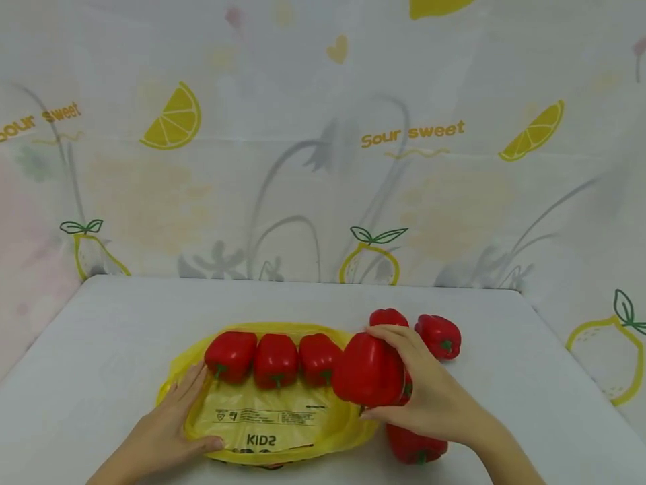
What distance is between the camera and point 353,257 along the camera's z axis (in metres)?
0.678

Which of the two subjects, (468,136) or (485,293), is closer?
(468,136)

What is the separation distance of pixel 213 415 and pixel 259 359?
0.106m

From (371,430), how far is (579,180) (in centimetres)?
56.9

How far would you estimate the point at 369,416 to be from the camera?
1.081 feet

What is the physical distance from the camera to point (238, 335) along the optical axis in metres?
0.504

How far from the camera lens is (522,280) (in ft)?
2.397

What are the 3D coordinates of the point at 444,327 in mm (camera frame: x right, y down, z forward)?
(213, 165, 565)

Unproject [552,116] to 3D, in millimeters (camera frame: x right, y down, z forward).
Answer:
(366, -224, 524)

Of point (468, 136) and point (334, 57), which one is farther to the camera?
point (468, 136)

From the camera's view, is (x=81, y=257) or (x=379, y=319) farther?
(x=81, y=257)

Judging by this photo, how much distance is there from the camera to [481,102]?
49.1 centimetres

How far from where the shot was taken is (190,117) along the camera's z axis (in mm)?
478

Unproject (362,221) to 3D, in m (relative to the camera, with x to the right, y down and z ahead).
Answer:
(0.079, -0.047, 0.634)

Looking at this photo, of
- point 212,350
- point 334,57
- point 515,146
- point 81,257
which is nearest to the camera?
point 334,57

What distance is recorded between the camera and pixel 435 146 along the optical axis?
52.7 cm

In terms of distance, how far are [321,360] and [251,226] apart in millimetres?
304

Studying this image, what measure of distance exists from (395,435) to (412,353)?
0.567ft

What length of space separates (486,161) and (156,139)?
1.782 feet

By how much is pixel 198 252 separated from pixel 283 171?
261mm

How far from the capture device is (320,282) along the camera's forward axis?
718 mm

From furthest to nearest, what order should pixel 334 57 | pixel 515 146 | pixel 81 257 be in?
pixel 81 257, pixel 515 146, pixel 334 57

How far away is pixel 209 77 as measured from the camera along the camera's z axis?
448 millimetres
